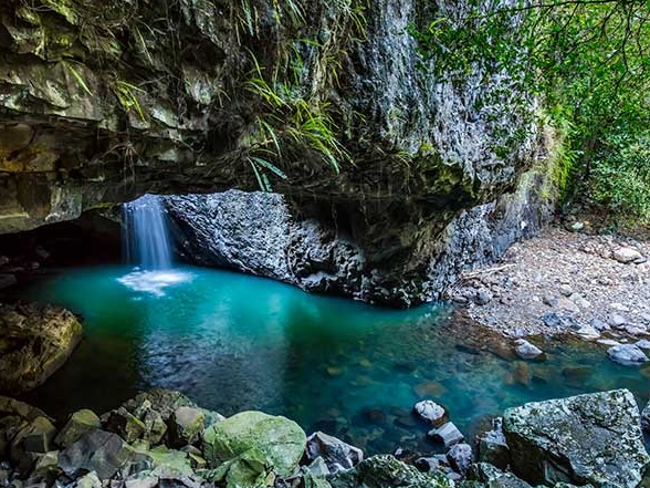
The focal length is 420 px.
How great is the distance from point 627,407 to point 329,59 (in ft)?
12.6

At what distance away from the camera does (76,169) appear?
2.68 metres

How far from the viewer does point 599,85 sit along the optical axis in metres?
3.26

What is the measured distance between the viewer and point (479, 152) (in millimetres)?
5436

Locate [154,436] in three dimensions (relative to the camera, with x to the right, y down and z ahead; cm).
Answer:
(-146, 164, 351)

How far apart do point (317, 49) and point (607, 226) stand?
32.6ft

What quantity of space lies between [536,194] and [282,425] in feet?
30.2

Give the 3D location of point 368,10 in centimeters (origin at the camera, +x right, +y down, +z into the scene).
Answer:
(36, -193, 356)

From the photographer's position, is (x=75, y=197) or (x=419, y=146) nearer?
(x=75, y=197)

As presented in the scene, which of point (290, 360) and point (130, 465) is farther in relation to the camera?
point (290, 360)

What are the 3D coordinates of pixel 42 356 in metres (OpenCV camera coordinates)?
(-3.22, 1.29, 4.63)

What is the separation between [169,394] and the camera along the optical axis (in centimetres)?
418

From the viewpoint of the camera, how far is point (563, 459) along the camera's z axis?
3370 millimetres

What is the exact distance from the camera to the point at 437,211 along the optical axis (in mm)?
6698

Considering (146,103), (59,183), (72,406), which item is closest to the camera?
(146,103)

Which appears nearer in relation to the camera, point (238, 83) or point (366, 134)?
point (238, 83)

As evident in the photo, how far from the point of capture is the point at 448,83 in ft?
15.1

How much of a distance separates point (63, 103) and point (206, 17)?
0.83 metres

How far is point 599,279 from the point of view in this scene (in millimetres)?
8370

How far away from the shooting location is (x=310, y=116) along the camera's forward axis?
3171 millimetres

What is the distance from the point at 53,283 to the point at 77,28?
822 centimetres

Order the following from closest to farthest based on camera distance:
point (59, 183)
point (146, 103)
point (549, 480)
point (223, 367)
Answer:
point (146, 103)
point (59, 183)
point (549, 480)
point (223, 367)

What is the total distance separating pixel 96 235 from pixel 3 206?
9068 millimetres
